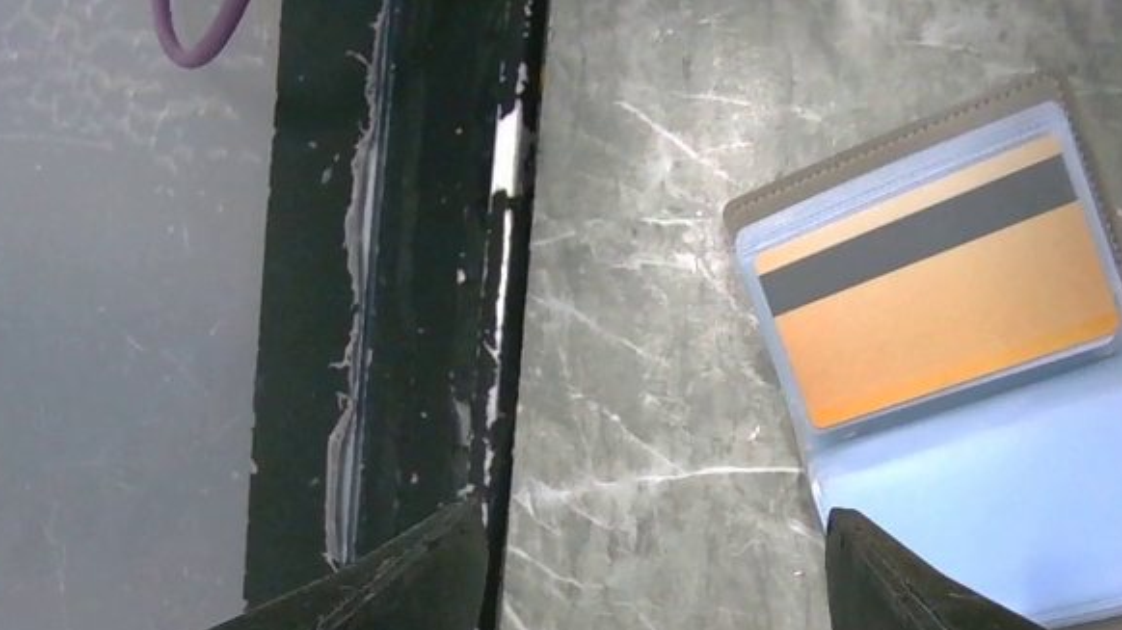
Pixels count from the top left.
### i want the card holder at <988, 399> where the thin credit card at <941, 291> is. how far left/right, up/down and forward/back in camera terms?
13 millimetres left, 29 millimetres up and 0 millimetres back

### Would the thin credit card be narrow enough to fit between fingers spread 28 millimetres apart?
no

